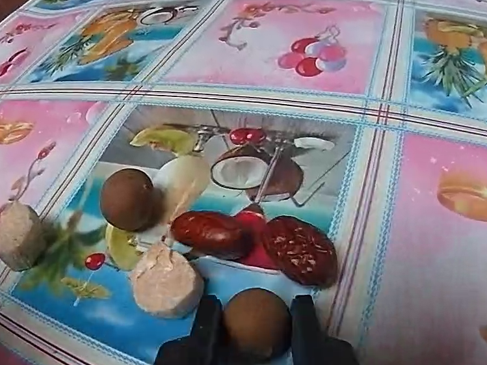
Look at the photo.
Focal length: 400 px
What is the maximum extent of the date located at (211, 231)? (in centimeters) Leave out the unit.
3.1
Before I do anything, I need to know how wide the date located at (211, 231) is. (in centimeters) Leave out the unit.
1.6
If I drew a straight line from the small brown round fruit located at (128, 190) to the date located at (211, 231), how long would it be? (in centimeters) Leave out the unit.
3.8
